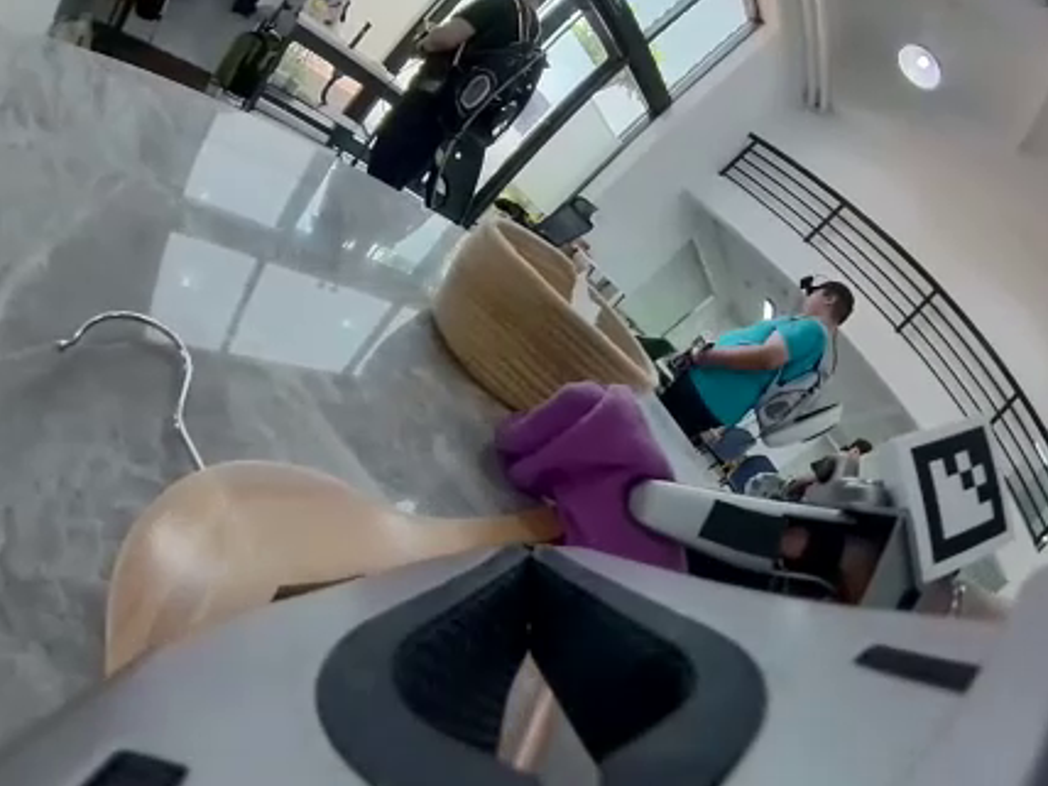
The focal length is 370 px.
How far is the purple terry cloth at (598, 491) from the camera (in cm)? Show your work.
True span: about 6.7 cm
Endpoints: (558, 513), (664, 456)
Apparent span = sqrt((664 - 558)^2 + (513 - 456)^2) = 120 px
Distance = focal length * true span / apparent span = 370 * 6.7 / 120 = 20.7 cm
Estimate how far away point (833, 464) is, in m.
0.175
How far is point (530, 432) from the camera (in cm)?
21.1
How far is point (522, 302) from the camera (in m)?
0.245
